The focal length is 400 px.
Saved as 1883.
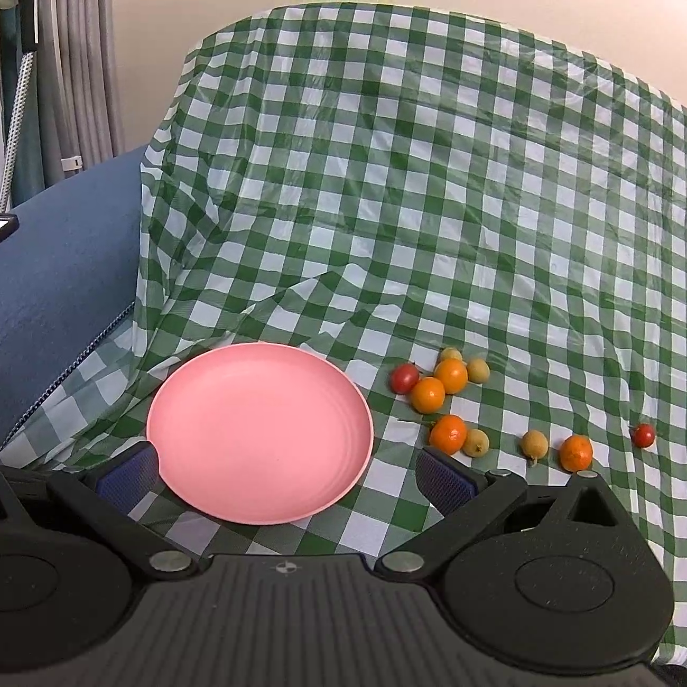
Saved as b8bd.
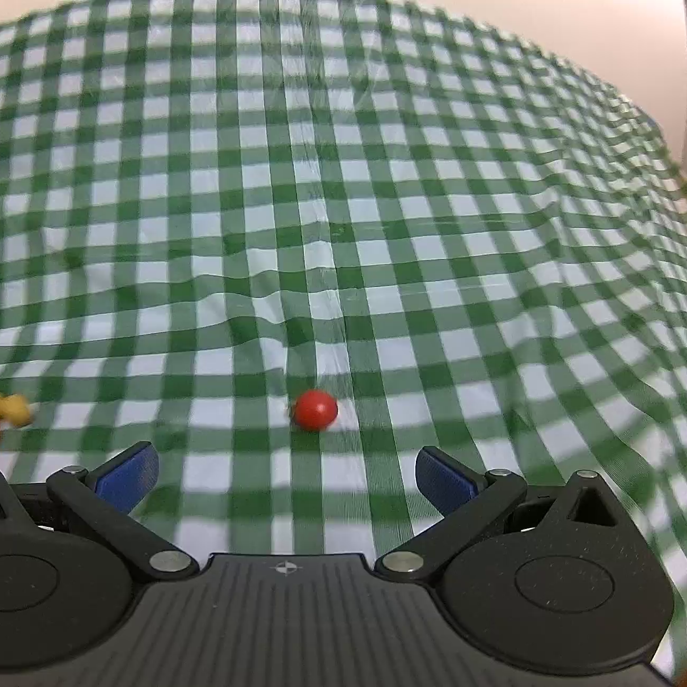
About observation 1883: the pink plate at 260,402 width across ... 197 millimeters
